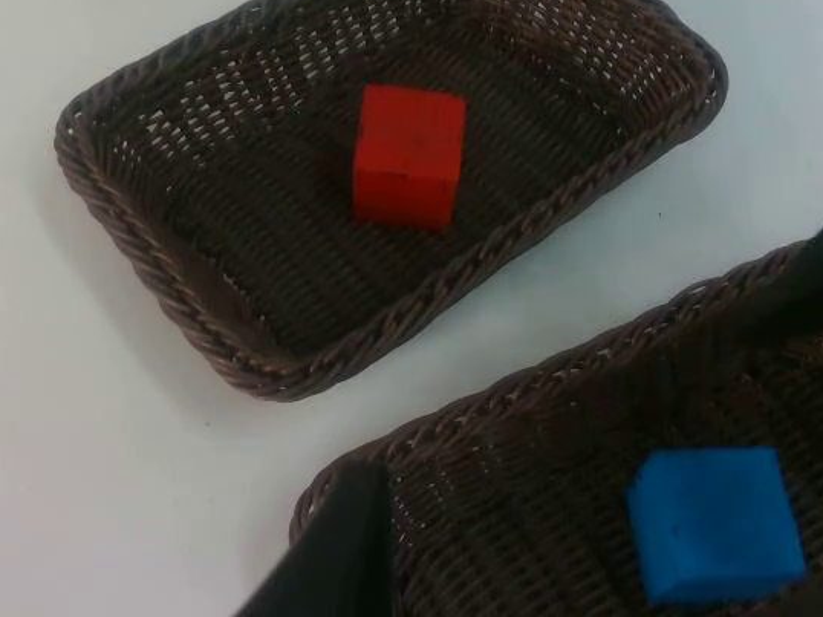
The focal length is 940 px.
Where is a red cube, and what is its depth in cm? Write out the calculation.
Location: (409, 156)
Opposite edges: (399, 224), (417, 89)
Span in the image = √((417 - 399)² + (224 - 89)²) = 136 px
Real span ≈ 6.7 cm
Distance from the camera = focal length × real span / span in the image = 940 × 6.7 / 136 = 46.3 cm
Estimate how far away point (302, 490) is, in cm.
42.2
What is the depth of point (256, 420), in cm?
43.8
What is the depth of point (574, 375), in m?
0.390
